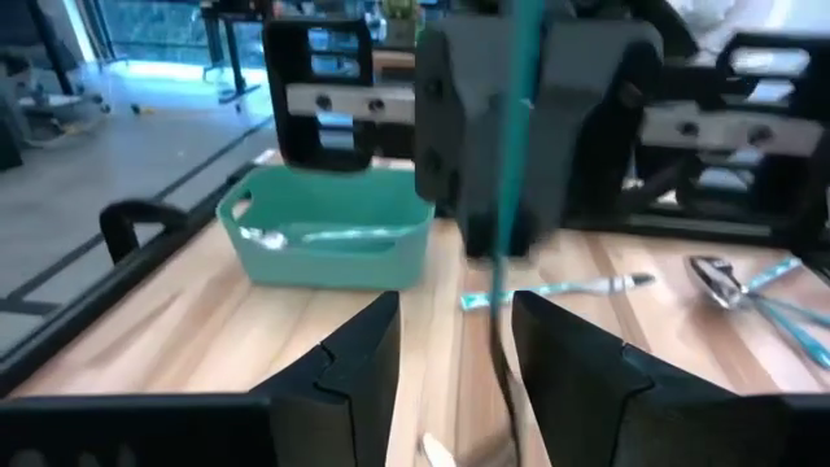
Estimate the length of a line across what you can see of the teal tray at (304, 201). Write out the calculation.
Physical span ≈ 18.9 cm
Edges: (223, 226), (428, 229)
Apparent span = √((428 − 223)² + (229 − 226)²) = 205 px
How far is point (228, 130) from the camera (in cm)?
326.6
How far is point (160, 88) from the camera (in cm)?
397.5
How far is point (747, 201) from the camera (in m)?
0.145
